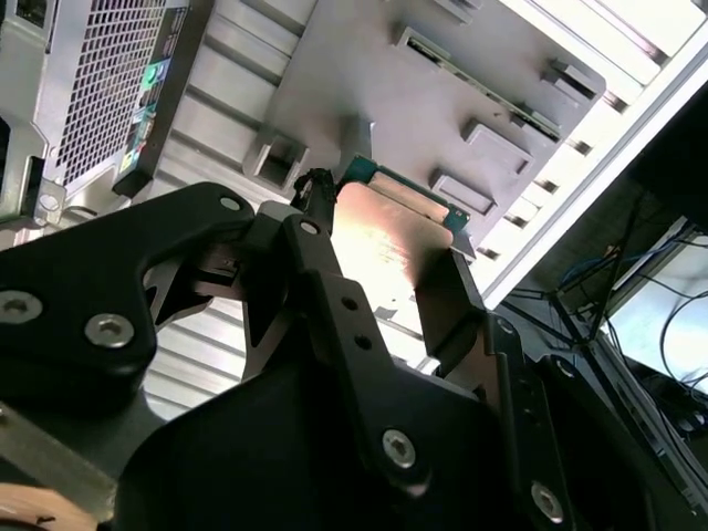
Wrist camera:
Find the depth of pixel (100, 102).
23.8 cm.

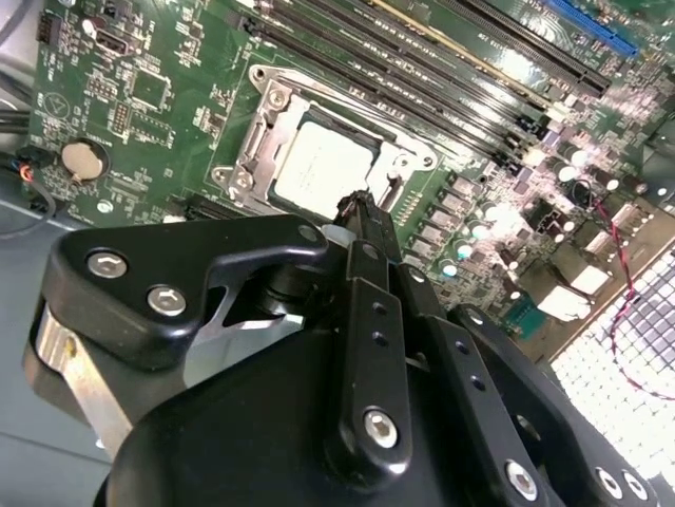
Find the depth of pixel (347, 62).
19.3 cm.

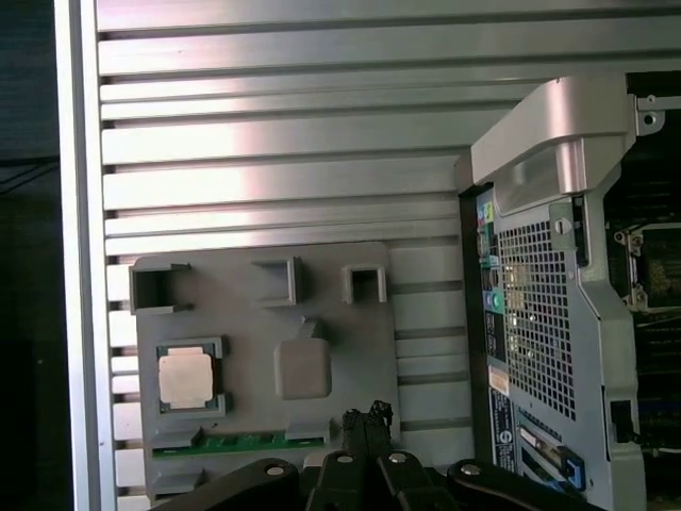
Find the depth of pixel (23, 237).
119.7 cm.

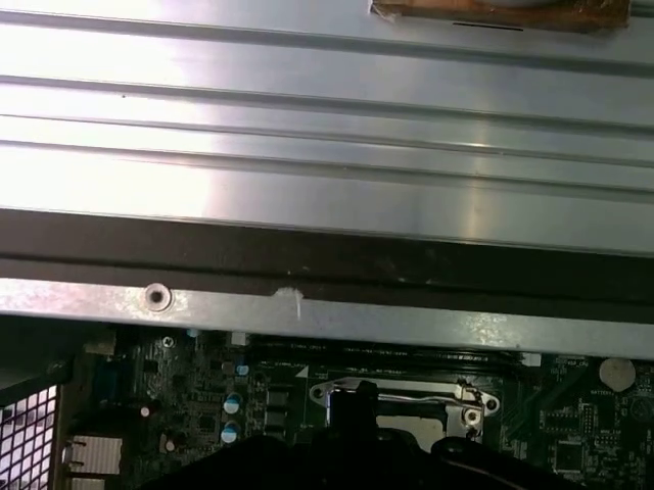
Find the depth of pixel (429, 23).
24.7 cm.

